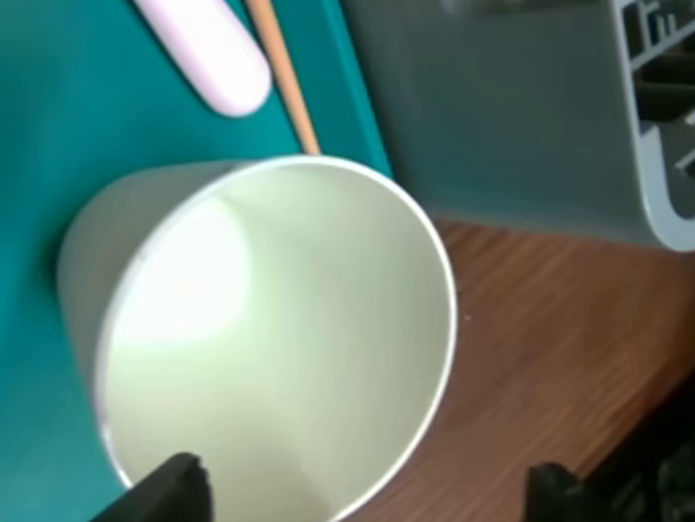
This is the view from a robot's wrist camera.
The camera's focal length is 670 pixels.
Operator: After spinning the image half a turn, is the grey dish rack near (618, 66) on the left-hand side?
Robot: Yes.
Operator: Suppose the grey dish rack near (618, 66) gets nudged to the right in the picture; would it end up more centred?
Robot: No.
